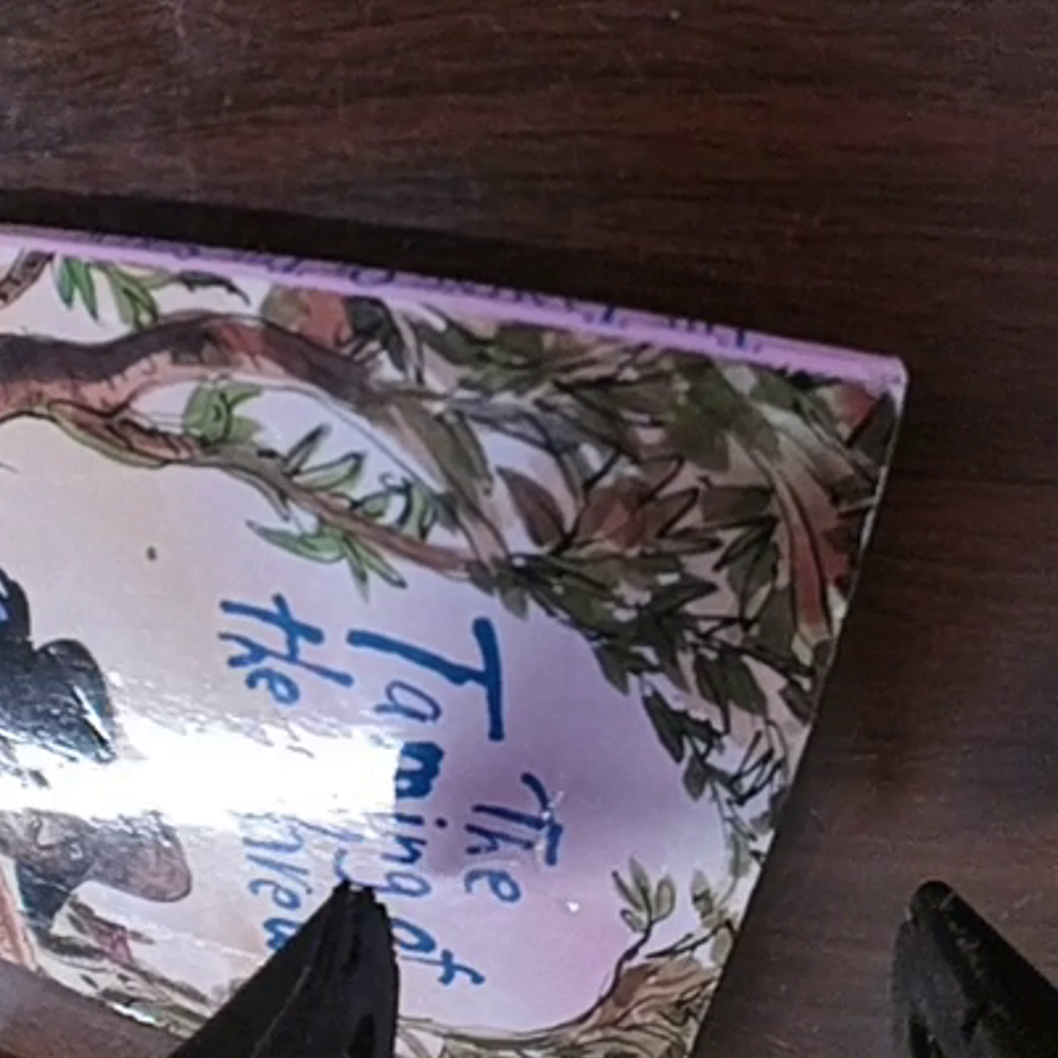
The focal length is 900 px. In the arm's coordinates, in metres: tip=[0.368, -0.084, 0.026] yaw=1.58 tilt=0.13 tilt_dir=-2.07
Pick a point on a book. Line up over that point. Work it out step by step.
Book: pixel (222, 584)
Where the gripper would land: (645, 899)
Offset right in the image ≈ -0.046 m
Offset up in the image ≈ 0.039 m
Image right, in the arm's axes = (cos(yaw), sin(yaw)) = (cos(1.58), sin(1.58)) = (-0.009, 1.000)
Image up, in the arm's axes = (-sin(yaw), cos(yaw)) = (-1.000, -0.009)
Move = offset right × image right + offset up × image up = -0.046 × (-0.009, 1.000) + 0.039 × (-1.000, -0.009) = (-0.039, -0.046) m
New position = tip + move = (0.368, -0.084) + (-0.039, -0.046) = (0.329, -0.130) m
Length of the move = √((-0.039)² + (-0.046)²) = 0.060 m
Lined up already (within 0.02 m)? 0.060 ≥ 0.02, so no
